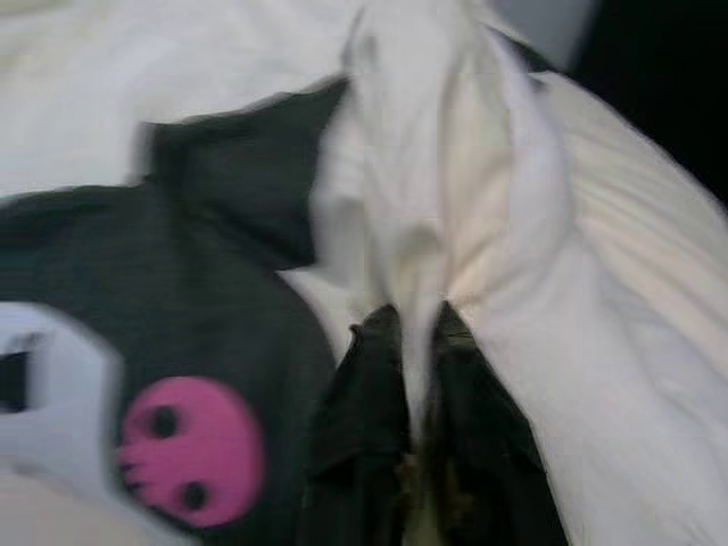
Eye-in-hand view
<question>What depth does the camera see point <280, 198> at?</question>
<answer>13.0 cm.</answer>
<question>What depth does the camera see point <331, 171> at?</question>
<answer>12.9 cm.</answer>
<question>What depth does the camera see point <418, 251> at?</question>
<answer>10.9 cm.</answer>
<question>What depth does the camera see point <594, 374> at?</question>
<answer>10.6 cm.</answer>
<question>What depth does the camera see point <155, 516> at?</question>
<answer>11.1 cm.</answer>
<question>What depth does the camera see point <480, 355> at?</question>
<answer>8.2 cm.</answer>
<question>Depth estimate for point <633, 441>, please.</question>
<answer>9.6 cm.</answer>
